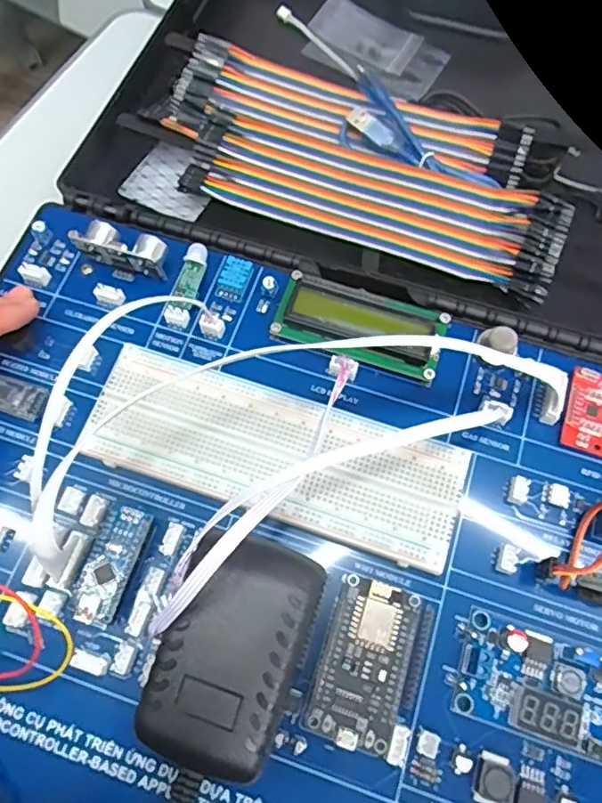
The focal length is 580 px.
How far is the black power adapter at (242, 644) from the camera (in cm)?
21.6
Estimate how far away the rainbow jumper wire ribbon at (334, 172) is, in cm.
33.4
